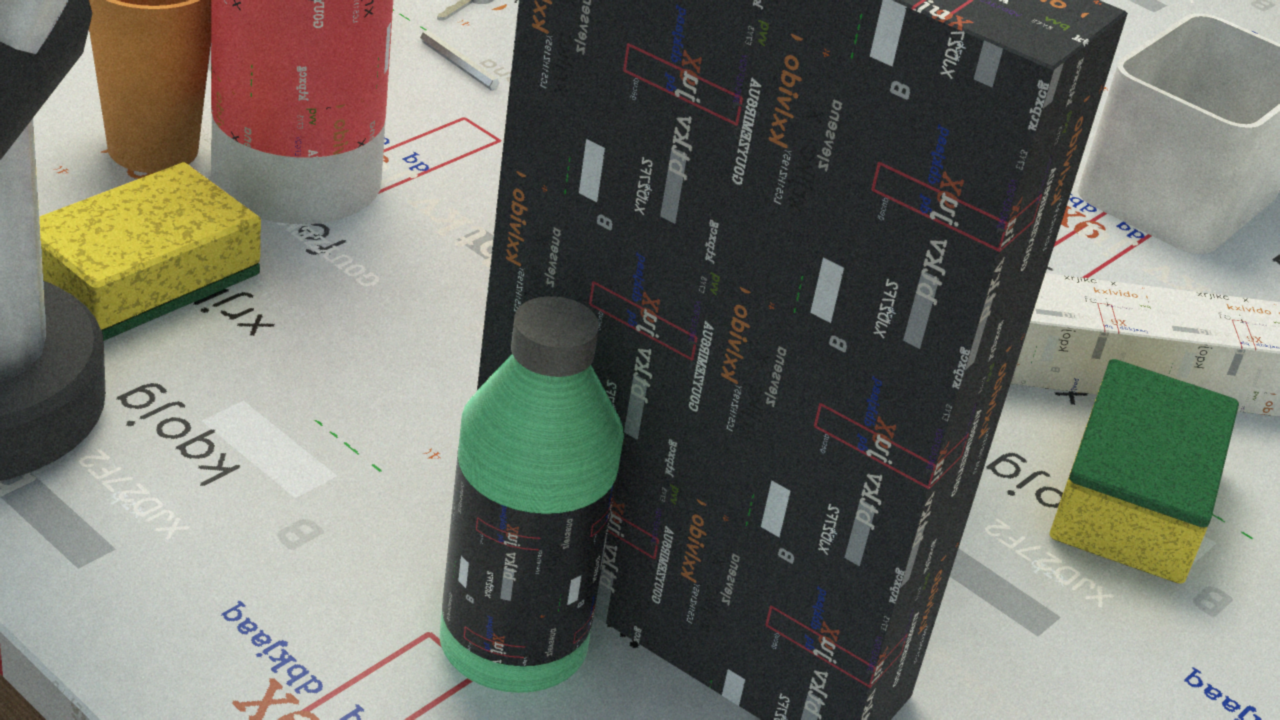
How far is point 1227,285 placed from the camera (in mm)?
1076

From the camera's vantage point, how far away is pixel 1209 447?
89.2 cm

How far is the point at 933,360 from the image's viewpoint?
65.0 centimetres

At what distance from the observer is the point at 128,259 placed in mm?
906

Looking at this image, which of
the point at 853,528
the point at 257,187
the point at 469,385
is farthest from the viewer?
the point at 257,187

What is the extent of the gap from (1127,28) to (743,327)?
0.707 meters

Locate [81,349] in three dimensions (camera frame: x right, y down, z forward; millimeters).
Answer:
(-239, -4, 850)

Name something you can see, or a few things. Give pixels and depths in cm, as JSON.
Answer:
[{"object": "sponge", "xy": [1146, 471], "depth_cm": 87.2}]

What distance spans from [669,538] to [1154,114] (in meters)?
0.455

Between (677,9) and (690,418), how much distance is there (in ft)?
0.518

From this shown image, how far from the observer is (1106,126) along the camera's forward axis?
1.097 m

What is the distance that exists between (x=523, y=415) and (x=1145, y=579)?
1.067 ft

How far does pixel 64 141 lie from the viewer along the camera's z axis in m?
1.035

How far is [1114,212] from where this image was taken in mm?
1115

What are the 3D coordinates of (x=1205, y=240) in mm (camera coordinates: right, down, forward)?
(311, -66, 1092)

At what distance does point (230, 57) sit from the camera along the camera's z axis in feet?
3.146

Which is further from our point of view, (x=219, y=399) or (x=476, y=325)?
(x=476, y=325)

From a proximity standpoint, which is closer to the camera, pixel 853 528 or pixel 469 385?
pixel 853 528
